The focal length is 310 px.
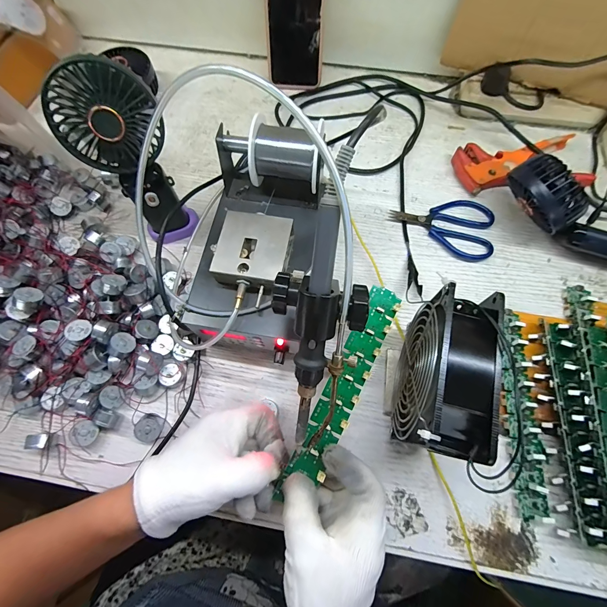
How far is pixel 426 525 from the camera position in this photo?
0.283 meters

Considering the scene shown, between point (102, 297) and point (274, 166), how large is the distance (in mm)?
225

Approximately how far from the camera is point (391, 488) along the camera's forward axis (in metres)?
0.294

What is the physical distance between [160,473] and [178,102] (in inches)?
19.90

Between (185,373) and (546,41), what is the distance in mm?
605

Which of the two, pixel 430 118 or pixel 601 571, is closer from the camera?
pixel 601 571

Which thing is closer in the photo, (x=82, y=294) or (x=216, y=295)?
(x=216, y=295)

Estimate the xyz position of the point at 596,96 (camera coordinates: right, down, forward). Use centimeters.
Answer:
(37.9, -26.8, 40.5)

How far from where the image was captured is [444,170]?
0.427 metres

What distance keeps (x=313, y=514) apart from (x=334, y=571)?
0.034 m

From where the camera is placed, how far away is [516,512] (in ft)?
0.927

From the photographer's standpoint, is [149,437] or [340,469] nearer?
[340,469]

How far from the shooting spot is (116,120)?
26.7 cm

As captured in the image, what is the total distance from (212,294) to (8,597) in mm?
265

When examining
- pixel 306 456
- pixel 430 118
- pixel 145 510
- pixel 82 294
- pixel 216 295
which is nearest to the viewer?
pixel 145 510

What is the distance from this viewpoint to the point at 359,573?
207mm

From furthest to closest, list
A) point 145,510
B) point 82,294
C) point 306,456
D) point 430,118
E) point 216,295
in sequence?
point 430,118, point 82,294, point 216,295, point 306,456, point 145,510

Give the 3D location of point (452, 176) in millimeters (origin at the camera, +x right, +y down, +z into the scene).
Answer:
(202, -171, 422)

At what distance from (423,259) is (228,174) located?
0.244 m

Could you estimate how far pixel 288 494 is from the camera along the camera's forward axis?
0.234 metres

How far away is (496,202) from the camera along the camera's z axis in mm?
405

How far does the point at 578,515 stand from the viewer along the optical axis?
0.871 feet

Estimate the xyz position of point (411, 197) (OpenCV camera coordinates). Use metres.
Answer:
(0.143, -0.140, 0.413)
